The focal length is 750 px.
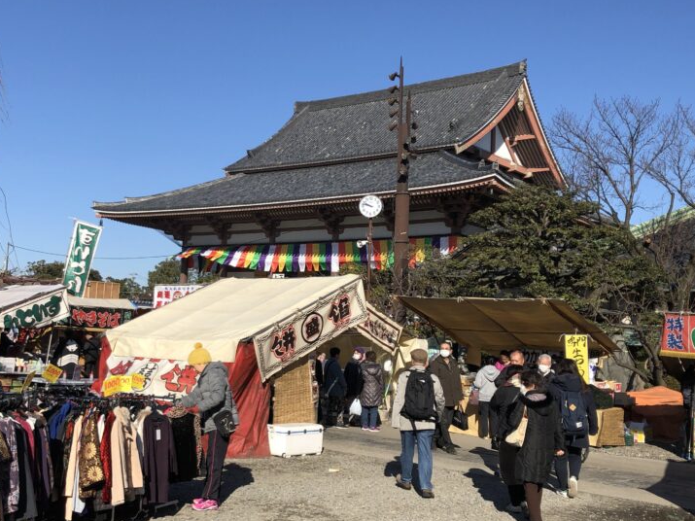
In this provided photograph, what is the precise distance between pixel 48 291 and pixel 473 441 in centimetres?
969

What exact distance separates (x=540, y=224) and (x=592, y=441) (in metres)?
5.38

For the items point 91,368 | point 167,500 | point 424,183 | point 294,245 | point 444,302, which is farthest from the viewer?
point 294,245

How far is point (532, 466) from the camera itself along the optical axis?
21.7 feet

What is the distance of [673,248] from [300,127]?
16.9 m

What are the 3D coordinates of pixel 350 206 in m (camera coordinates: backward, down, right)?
(-21.22, -1.52, 0.08)

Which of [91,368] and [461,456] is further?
[91,368]

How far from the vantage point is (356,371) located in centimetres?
1352

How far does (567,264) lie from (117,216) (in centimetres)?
1590

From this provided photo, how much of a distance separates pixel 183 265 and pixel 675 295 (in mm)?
15580

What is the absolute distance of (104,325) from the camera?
64.6 feet

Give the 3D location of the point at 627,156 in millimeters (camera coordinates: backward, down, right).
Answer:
(-19947, -2747, 7336)

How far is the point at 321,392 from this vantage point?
43.2 ft

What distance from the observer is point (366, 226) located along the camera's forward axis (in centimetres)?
2203

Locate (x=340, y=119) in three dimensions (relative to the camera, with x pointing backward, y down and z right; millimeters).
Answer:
(-30116, -5676, -276)

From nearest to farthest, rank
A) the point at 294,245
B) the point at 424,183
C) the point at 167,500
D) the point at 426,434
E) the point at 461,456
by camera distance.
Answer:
the point at 167,500
the point at 426,434
the point at 461,456
the point at 424,183
the point at 294,245

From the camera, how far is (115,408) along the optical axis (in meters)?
6.10

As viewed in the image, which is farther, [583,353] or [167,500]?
[583,353]

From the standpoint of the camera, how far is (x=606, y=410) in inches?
481

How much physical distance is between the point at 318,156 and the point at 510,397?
2034 cm

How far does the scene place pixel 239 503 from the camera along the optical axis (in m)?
7.40

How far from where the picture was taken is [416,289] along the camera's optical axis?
17.2 meters

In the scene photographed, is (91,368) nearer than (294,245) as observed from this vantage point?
Yes
